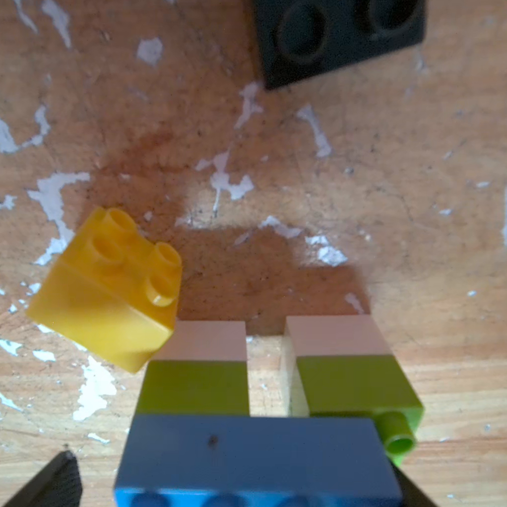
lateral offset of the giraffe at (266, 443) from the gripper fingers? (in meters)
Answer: right: 0.012 m
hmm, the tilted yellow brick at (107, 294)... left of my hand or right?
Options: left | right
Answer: left
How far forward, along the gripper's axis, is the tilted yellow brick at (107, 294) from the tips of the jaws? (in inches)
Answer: 0.3 in
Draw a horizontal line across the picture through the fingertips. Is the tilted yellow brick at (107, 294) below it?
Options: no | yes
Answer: no
